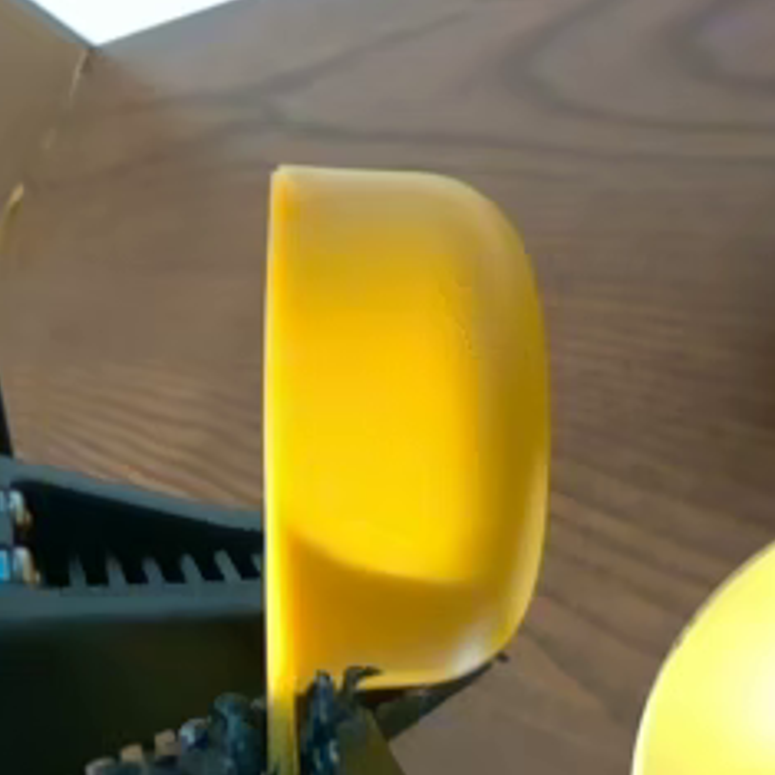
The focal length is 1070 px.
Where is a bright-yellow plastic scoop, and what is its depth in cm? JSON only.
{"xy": [403, 295], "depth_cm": 10.3}
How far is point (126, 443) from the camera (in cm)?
59.7
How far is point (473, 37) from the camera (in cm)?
50.5
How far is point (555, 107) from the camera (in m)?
0.443
